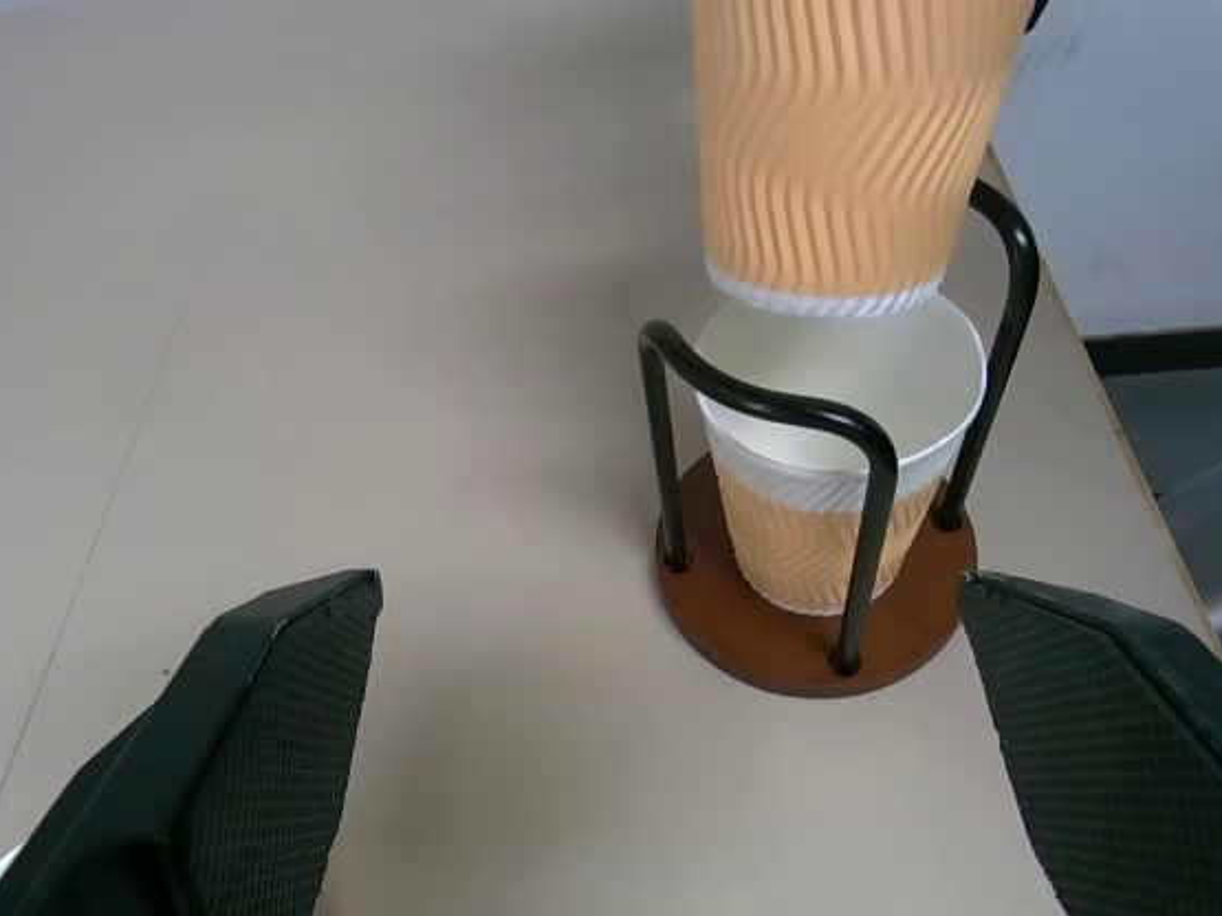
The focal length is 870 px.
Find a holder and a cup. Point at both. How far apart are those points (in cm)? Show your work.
Holder: pixel (769, 648), depth: about 26.9 cm
Cup: pixel (848, 111), depth: about 15.3 cm
Gap across the image: about 11.1 cm
Depth gap = 26.9 - 15.3 = 11.6 cm
Total distance = sqrt(gap across the image^2 + depth gap^2) = sqrt(11.1^2 + 11.6^2) = 16.1 cm
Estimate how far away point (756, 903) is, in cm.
24.0
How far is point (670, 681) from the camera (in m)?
0.276
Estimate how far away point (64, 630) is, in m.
0.322
